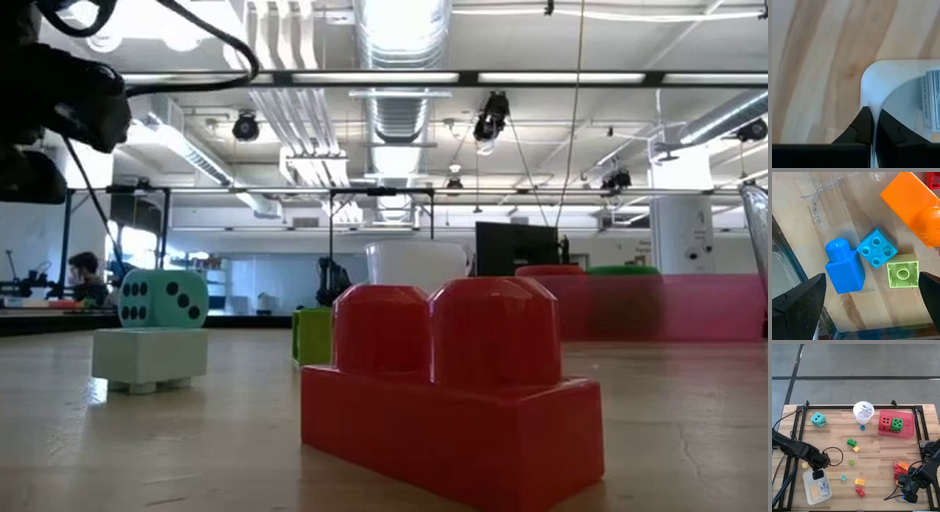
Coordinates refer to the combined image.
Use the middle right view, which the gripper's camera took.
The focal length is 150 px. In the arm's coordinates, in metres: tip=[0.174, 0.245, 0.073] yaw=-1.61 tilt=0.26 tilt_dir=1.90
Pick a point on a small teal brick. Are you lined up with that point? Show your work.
Small teal brick: at (876, 248)
Spot straight below the gripper: (884, 250)
Error right in the image ≈ -0.009 m
Error up in the image ≈ 0.002 m
Image right, in the arm's axes = (cos(yaw), sin(yaw)) = (cos(-1.61), sin(-1.61)) = (-0.039, -0.999)
Image up, in the arm's axes = (-sin(yaw), cos(yaw)) = (0.999, -0.039)
Move = error right × image right + error up × image up = -0.009 × (-0.039, -0.999) + 0.002 × (0.999, -0.039) = (0.002, 0.009) m
Target = tip + move = (0.174, 0.245) + (0.002, 0.009) = (0.176, 0.254) m
Length of the move = √(0.002² + 0.009²) = 0.009 m
Lined up (within 0.02 m)? 0.009 < 0.02, so yes
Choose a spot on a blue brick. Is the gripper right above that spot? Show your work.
Blue brick: at (844, 267)
Spot straight below the gripper: (884, 250)
Error right in the image ≈ -0.041 m
Error up in the image ≈ -0.019 m
Image right, in the arm's axes = (cos(yaw), sin(yaw)) = (cos(-1.61), sin(-1.61)) = (-0.039, -0.999)
Image up, in the arm's axes = (-sin(yaw), cos(yaw)) = (0.999, -0.039)
Move = error right × image right + error up × image up = -0.041 × (-0.039, -0.999) + (-0.019) × (0.999, -0.039) = (-0.017, 0.042) m
Target = tip + move = (0.174, 0.245) + (-0.017, 0.042) = (0.157, 0.287) m
Length of the move = √((-0.017)² + 0.042²) = 0.045 m
Lined up (within 0.02 m)? 0.045 ≥ 0.02, so no
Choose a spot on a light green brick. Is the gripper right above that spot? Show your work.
Light green brick: at (903, 273)
Spot straight below the gripper: (884, 250)
Error right in the image ≈ 0.022 m
Error up in the image ≈ -0.026 m
Image right, in the arm's axes = (cos(yaw), sin(yaw)) = (cos(-1.61), sin(-1.61)) = (-0.039, -0.999)
Image up, in the arm's axes = (-sin(yaw), cos(yaw)) = (0.999, -0.039)
Move = error right × image right + error up × image up = 0.022 × (-0.039, -0.999) + (-0.026) × (0.999, -0.039) = (-0.027, -0.021) m
Target = tip + move = (0.174, 0.245) + (-0.027, -0.021) = (0.147, 0.224) m
Length of the move = √((-0.027)² + (-0.021)²) = 0.034 m
Lined up (within 0.02 m)? 0.034 ≥ 0.02, so no
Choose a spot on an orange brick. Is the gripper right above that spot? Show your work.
Orange brick: at (921, 210)
Spot straight below the gripper: (884, 250)
Error right in the image ≈ 0.027 m
Error up in the image ≈ 0.045 m
Image right, in the arm's axes = (cos(yaw), sin(yaw)) = (cos(-1.61), sin(-1.61)) = (-0.039, -0.999)
Image up, in the arm's axes = (-sin(yaw), cos(yaw)) = (0.999, -0.039)
Move = error right × image right + error up × image up = 0.027 × (-0.039, -0.999) + 0.045 × (0.999, -0.039) = (0.044, -0.029) m
Target = tip + move = (0.174, 0.245) + (0.044, -0.029) = (0.218, 0.216) m
Length of the move = √(0.044² + (-0.029)²) = 0.053 m
Lined up (within 0.02 m)? 0.053 ≥ 0.02, so no
